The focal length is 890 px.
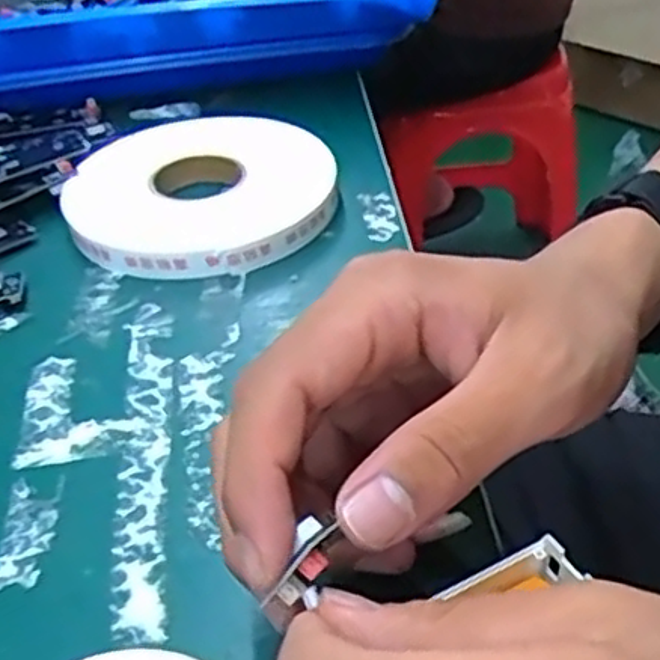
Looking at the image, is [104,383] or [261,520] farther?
[104,383]

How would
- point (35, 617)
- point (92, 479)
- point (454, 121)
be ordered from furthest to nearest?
point (454, 121) > point (92, 479) > point (35, 617)

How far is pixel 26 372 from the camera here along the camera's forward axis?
367 millimetres

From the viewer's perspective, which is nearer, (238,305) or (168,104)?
(238,305)

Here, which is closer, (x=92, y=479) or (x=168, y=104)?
(x=92, y=479)

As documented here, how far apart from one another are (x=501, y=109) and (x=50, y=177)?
93.1cm

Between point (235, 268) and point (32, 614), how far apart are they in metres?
0.174

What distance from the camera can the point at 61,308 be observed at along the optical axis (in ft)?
1.305

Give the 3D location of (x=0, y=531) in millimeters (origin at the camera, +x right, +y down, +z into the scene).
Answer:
(-105, 65, 306)

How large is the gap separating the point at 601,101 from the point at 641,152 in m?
0.191

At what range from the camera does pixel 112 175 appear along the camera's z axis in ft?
1.500

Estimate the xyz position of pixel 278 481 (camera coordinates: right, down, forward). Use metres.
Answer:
(-0.012, 0.035, 0.212)

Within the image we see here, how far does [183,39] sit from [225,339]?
0.219m

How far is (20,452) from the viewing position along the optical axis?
13.17 inches

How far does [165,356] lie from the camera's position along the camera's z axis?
36.7 centimetres

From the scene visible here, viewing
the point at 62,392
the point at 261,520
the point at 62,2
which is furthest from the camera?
the point at 62,2

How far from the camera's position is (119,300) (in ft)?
1.316

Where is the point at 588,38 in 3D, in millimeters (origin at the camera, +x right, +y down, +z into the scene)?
(585, -660, 1972)

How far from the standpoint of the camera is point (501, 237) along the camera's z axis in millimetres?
1752

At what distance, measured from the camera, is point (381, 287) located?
0.770 feet

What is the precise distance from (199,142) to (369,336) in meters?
0.276

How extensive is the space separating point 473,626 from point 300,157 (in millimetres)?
304

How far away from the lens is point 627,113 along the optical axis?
203.4cm
